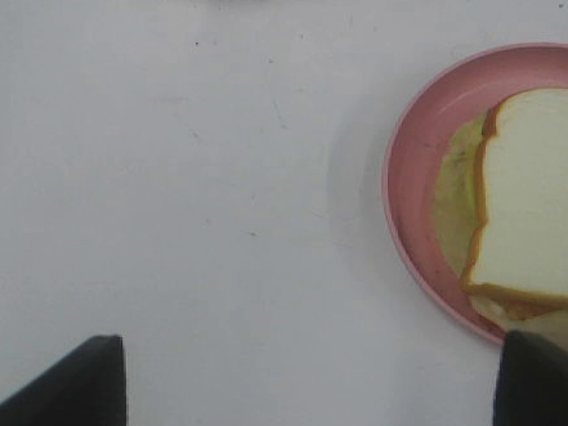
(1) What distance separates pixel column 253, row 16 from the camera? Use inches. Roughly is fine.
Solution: 19in
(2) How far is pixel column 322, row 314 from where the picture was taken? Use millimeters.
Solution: 380mm
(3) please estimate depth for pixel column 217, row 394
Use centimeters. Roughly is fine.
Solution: 36cm
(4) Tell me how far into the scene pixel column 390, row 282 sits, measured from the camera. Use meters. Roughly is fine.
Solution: 0.39m
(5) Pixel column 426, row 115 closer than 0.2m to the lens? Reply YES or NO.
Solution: NO
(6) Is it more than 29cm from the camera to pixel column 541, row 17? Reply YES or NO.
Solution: YES
